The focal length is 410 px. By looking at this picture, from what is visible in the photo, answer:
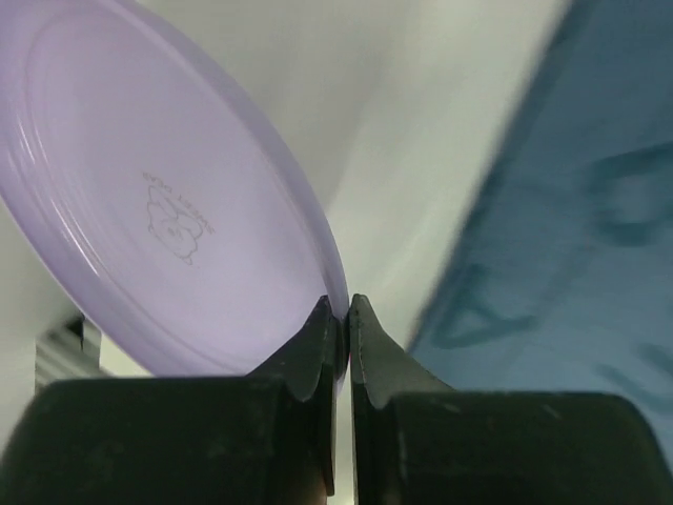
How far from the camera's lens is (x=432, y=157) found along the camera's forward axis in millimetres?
206

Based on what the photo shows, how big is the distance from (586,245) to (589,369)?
7.0 cm

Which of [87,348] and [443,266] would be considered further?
[87,348]

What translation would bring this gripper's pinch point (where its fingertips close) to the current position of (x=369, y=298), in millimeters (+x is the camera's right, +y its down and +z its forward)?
(16, 8, 103)

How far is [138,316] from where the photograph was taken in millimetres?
207

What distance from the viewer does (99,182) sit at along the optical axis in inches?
7.02

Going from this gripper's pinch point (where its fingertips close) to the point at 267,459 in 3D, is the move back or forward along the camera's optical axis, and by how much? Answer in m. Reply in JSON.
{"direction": "back", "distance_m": 0.115}

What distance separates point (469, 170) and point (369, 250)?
7.2 cm

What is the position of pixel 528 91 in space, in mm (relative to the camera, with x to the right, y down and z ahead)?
(82, -71, 179)

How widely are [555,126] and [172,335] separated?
0.20 m

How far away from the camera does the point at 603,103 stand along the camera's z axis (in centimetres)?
16.9

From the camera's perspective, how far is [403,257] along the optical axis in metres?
0.23

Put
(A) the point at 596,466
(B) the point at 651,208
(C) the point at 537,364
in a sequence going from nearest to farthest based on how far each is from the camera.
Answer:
(A) the point at 596,466 → (B) the point at 651,208 → (C) the point at 537,364

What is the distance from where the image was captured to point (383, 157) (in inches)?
8.51

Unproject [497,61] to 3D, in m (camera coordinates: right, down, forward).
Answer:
(0.069, -0.084, 0.180)

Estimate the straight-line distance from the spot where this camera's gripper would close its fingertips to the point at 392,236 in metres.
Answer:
0.09

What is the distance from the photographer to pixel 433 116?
0.20 metres

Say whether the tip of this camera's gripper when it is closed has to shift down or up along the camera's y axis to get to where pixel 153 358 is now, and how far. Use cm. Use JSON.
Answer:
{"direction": "down", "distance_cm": 3.4}

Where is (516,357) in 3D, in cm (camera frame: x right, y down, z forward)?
(9.7, 5.8, 22.7)

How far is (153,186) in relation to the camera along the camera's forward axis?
6.43 inches

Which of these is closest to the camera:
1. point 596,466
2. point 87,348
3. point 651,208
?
point 596,466

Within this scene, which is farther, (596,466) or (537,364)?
(537,364)

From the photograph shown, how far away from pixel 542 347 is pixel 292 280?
0.15m

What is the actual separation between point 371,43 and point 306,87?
1.62 inches

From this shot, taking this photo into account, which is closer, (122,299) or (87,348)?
(122,299)

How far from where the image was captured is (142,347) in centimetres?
20.9

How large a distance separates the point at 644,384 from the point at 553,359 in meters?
0.04
